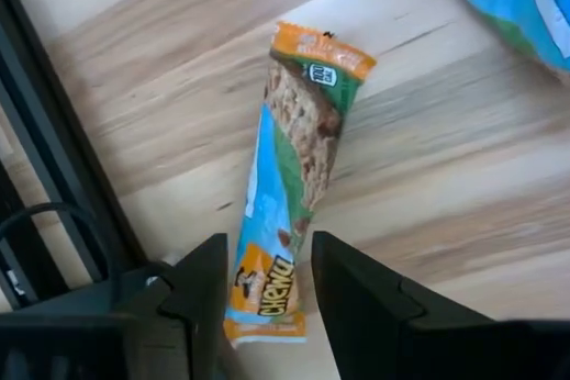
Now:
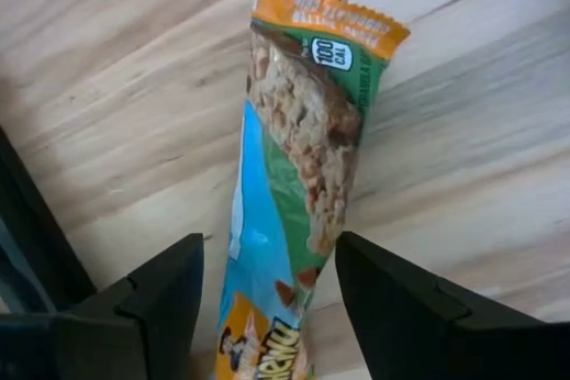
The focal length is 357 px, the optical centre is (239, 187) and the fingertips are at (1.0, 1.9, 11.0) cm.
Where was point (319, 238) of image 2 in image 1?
[309, 198]
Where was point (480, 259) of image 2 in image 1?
[426, 223]
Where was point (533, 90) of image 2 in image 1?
[461, 105]
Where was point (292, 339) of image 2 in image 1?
[288, 271]
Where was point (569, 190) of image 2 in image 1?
[486, 176]
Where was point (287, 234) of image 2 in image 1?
[287, 196]
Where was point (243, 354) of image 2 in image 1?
[252, 284]
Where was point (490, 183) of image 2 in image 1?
[433, 169]
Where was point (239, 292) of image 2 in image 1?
[251, 241]
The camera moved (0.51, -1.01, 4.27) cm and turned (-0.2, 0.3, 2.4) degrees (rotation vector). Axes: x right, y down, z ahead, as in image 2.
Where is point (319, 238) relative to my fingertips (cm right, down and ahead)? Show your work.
Match in image 1: (309, 198)
Lens distortion: small
Corrected for the turn = (309, 198) rotated by (0.2, -0.3, -2.4) degrees = (307, 194)
Disparity in y = 194 - 238 = -44 px
Pixels from centre = 194 - 187 = 7 px
Depth = (focal length · move down - pixels from centre · move ahead) / disparity = (357 · (-1.01) - 7 · 4.27) / (-44) = (-360.57 - 29.89) / (-44) = -390.46 / (-44) = 8.9 cm
Right of the camera = (x - centre x) · depth / focal length = (319 - 239) · 8.9 / 357 = 2.0 cm
Down from the camera = (y - centre y) · depth / focal length = (238 - 187) · 8.9 / 357 = 1.3 cm
Offset = (right, down, depth) - fingertips = (2.0, 1.3, 8.9) - (1.0, 1.9, 11.0) = (1.0, -0.6, -2.1) cm
Between the fingers? maybe
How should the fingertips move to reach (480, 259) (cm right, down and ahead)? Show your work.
Match in image 1: (426, 223)
Lens distortion: small
Corrected for the turn = (426, 223) rotated by (0.2, -0.3, -2.4) degrees = (425, 214)
Disparity in x = 425 - 480 = -55 px
Pixels from centre = 425 - 239 = 186 px
Depth = (focal length · move right - pixels from centre · move ahead) / disparity = (357 · 0.51 - 186 · 4.27) / (-55) = (182.07 - 794.22) / (-55) = -612.15 / (-55) = 11.1 cm
Right of the camera = (x - centre x) · depth / focal length = (480 - 239) · 11.1 / 357 = 7.5 cm
Down from the camera = (y - centre y) · depth / focal length = (259 - 187) · 11.1 / 357 = 2.2 cm
Offset = (right, down, depth) - fingertips = (7.5, 2.2, 11.1) - (1.0, 1.9, 11.0) = (6.5, 0.3, 0.1) cm
Between the fingers? no
